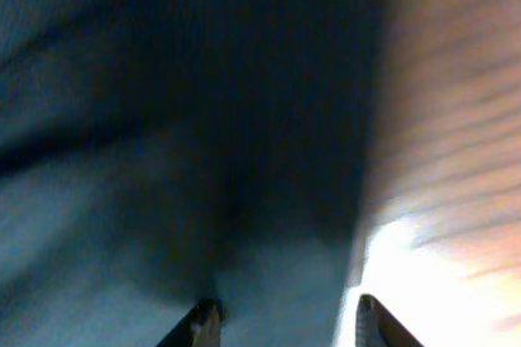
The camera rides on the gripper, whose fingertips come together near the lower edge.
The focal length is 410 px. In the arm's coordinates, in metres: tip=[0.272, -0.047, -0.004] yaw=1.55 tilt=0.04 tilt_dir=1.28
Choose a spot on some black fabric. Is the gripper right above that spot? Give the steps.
Black fabric: pixel (127, 91)
Spot straight below the gripper: (282, 286)
Error right in the picture: about -0.033 m
Error up in the picture: about 0.052 m
Picture right, in the arm's axes = (cos(yaw), sin(yaw)) = (cos(1.55), sin(1.55)) = (0.021, 1.000)
Picture up, in the arm's axes = (-sin(yaw), cos(yaw)) = (-1.000, 0.021)
Move = error right * picture right + error up * picture up = -0.033 * (0.021, 1.000) + 0.052 * (-1.000, 0.021) = (-0.053, -0.032) m
New position = tip + move = (0.272, -0.047) + (-0.053, -0.032) = (0.219, -0.079) m
Distance to move = sqrt((-0.053)^2 + (-0.032)^2) = 0.062 m
Lined up (within 0.02 m)? 0.062 >= 0.02, so no
